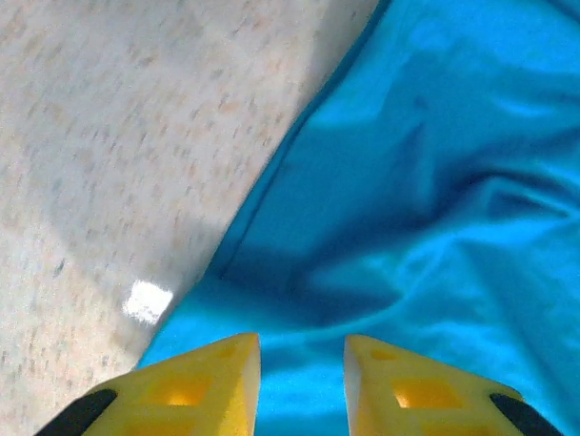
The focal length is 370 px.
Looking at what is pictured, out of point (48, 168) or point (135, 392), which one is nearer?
point (135, 392)

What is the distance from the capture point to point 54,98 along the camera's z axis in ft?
0.526

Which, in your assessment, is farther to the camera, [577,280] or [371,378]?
[577,280]

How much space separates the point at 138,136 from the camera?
0.546ft

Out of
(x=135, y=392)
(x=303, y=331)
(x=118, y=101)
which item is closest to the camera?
(x=135, y=392)

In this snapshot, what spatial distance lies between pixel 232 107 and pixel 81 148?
7.0cm

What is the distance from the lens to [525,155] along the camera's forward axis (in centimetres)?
17.8

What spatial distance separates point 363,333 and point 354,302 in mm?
19

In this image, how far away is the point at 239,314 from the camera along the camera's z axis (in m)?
0.179

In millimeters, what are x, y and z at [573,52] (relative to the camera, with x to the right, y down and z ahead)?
(126, -73, 161)

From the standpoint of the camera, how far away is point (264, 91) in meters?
0.165

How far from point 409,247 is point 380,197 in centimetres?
3.0

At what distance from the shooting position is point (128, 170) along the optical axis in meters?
0.170

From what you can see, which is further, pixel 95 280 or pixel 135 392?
pixel 95 280

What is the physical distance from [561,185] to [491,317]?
0.077 meters

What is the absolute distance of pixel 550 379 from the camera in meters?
0.209

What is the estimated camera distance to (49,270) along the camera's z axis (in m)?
0.180

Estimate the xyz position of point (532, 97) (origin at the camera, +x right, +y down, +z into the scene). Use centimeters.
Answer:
(11.4, -5.6, 17.0)

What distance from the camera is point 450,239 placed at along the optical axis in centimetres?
18.5

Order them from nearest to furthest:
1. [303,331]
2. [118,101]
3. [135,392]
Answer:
[135,392]
[118,101]
[303,331]

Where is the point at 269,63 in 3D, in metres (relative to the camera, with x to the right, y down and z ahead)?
(-0.009, -0.068, 0.162)

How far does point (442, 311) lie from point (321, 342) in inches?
2.65

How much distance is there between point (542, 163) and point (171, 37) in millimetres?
183
